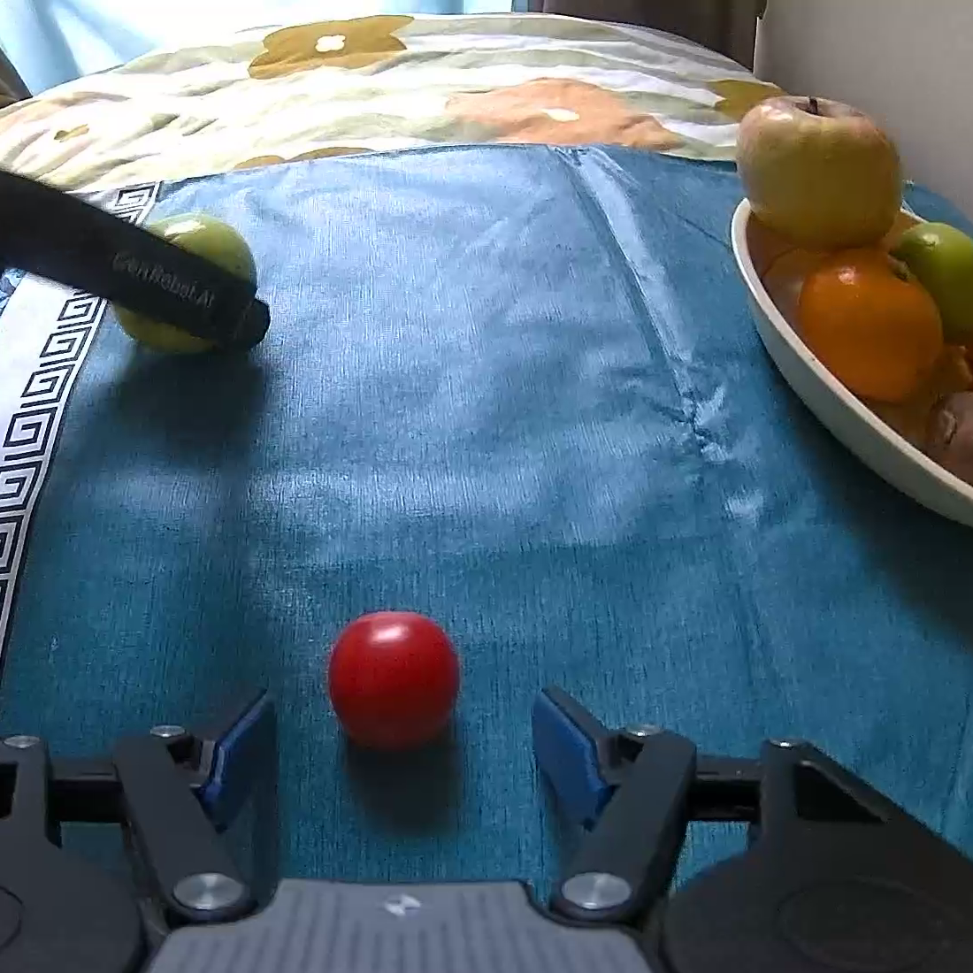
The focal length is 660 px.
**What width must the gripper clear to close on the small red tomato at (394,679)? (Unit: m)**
0.031

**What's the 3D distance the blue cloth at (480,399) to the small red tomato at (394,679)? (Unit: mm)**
112

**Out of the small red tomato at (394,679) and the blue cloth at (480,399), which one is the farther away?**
blue cloth

